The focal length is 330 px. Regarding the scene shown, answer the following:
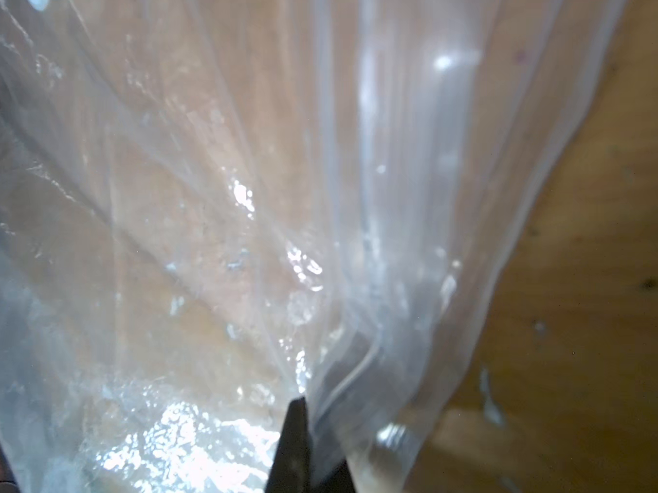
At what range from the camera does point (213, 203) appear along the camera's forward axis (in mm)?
115

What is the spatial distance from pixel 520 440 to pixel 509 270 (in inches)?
1.28

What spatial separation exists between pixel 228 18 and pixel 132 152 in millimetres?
74

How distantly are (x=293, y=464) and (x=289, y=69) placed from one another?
0.296 feet

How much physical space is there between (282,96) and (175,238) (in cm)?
7.6

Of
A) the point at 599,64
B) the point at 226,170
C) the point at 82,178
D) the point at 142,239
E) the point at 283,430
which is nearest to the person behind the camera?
the point at 599,64

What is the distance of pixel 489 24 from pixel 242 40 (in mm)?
67

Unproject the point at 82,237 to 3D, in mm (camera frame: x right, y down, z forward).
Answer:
(-145, -5, 177)

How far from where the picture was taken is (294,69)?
0.281 feet

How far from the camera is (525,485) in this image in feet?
0.240

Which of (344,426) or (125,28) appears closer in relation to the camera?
(344,426)

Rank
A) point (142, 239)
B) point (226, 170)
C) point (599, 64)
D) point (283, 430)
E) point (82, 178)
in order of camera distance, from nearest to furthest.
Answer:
point (599, 64) → point (283, 430) → point (226, 170) → point (142, 239) → point (82, 178)

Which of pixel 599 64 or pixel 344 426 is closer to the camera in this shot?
pixel 599 64

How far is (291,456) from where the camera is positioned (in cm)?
7.4

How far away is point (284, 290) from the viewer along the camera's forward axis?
107 millimetres

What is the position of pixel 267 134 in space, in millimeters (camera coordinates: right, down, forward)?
(-19, -31, 95)

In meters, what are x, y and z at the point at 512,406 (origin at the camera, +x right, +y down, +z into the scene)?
(0.037, 0.030, 0.073)

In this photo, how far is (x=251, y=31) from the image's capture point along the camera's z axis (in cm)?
9.2

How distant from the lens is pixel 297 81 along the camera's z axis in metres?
0.086

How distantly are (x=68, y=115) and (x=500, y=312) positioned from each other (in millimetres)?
223

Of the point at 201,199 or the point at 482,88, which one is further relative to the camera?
the point at 201,199

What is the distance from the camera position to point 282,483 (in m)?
0.068

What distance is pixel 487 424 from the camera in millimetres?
76
